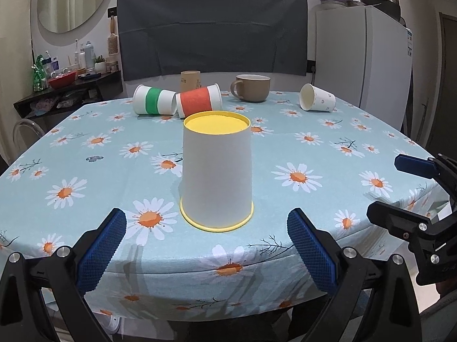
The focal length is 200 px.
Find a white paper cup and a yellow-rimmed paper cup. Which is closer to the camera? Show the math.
White paper cup: pixel (152, 101), depth ≈ 41.6 cm
Yellow-rimmed paper cup: pixel (216, 189), depth ≈ 15.4 cm
Depths: 15.4 < 41.6
Answer: yellow-rimmed paper cup
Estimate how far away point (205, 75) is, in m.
1.108
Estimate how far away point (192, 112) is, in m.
0.403
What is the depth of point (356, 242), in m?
0.169
